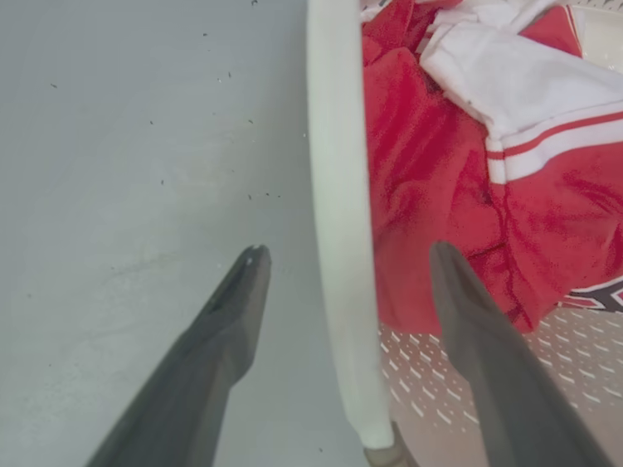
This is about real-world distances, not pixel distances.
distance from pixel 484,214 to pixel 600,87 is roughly 0.077m
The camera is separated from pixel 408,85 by 0.195m.
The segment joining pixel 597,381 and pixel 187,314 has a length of 0.231m.
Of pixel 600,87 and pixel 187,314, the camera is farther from pixel 187,314.
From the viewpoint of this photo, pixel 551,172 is 0.175m away.
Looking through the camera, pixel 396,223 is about 0.199m away.
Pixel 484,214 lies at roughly 0.187m from the camera.
